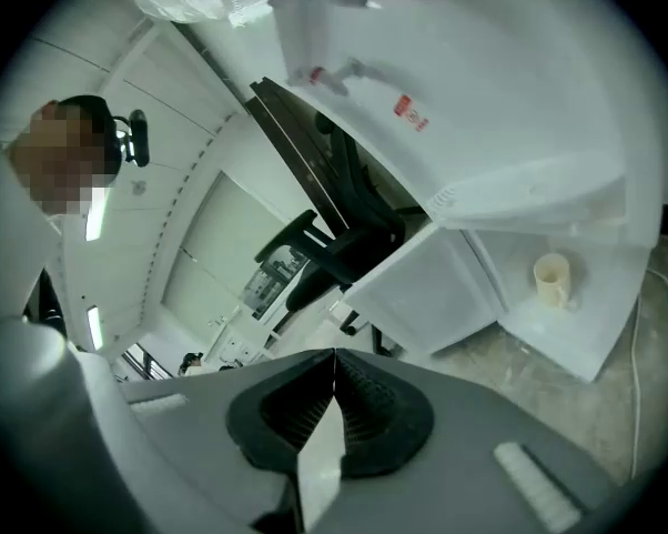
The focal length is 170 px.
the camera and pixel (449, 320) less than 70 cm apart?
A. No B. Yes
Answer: B
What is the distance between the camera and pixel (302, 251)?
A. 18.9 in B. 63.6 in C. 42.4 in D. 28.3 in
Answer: A
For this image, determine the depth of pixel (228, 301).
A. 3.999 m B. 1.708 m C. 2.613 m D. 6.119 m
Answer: C
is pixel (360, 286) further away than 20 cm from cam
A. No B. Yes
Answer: B
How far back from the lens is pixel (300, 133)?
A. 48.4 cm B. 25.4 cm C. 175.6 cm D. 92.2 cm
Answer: D
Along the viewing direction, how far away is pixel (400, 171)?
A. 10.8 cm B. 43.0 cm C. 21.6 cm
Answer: C
